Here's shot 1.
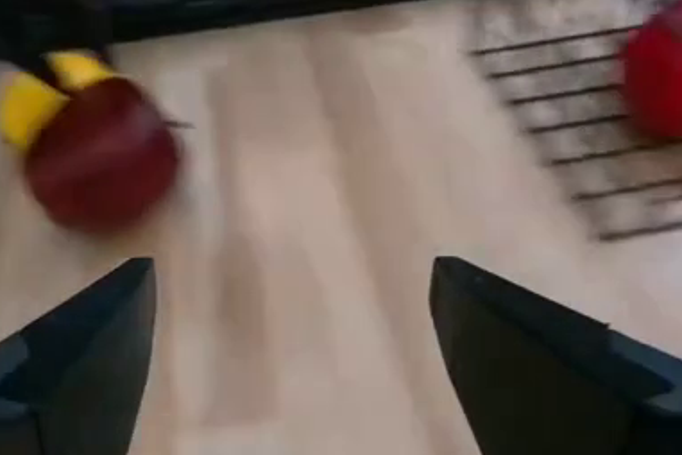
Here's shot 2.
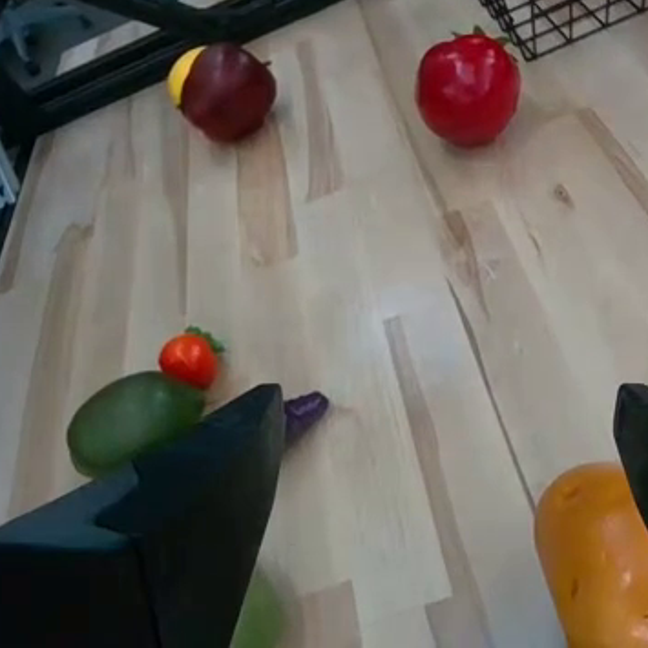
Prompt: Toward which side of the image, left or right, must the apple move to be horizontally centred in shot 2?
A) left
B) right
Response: B

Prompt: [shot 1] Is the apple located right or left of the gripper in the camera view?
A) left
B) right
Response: A

